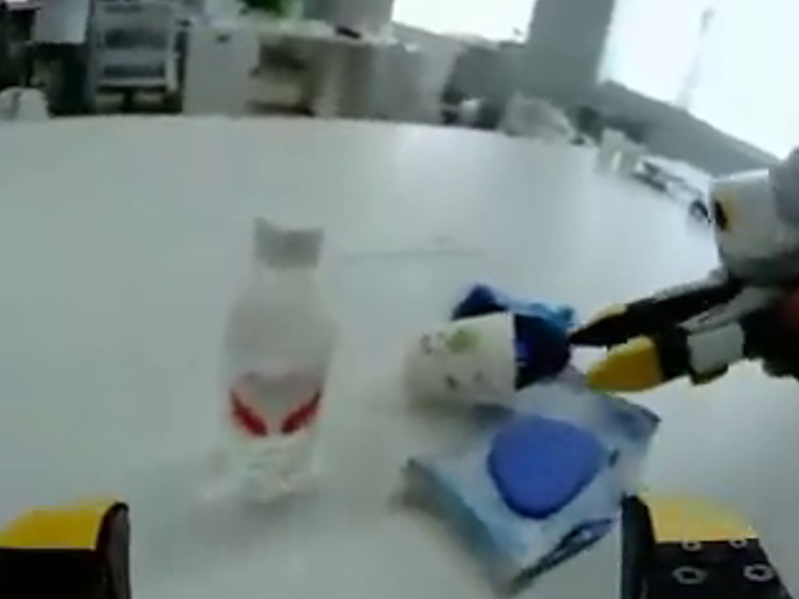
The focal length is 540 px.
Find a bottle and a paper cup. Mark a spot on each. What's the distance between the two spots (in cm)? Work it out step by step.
Bottle: pixel (279, 332), depth ≈ 24.5 cm
Paper cup: pixel (463, 362), depth ≈ 37.4 cm
Offset in the image plane ≈ 11.7 cm
Depth offset = 37.4 − 24.5 = 12.9 cm
Total distance = √(offset in the image plane² + depth offset²) = √(11.7² + 12.9²) = 17.4 cm
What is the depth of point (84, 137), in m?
0.818
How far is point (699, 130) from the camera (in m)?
2.162
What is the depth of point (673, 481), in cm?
36.4
